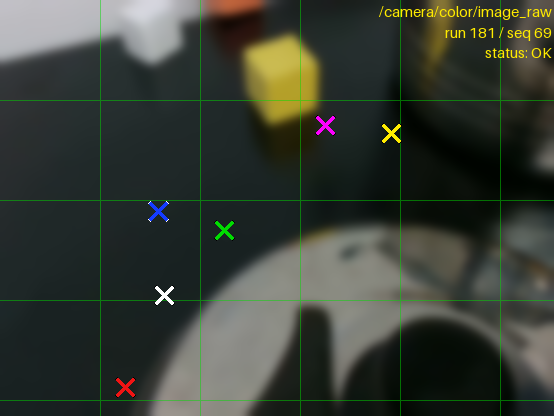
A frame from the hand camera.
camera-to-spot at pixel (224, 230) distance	29.1 centimetres
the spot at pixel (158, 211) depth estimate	30.4 centimetres
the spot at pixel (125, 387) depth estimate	23.0 centimetres
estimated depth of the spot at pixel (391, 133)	34.3 centimetres
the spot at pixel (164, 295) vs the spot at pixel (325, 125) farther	the spot at pixel (325, 125)
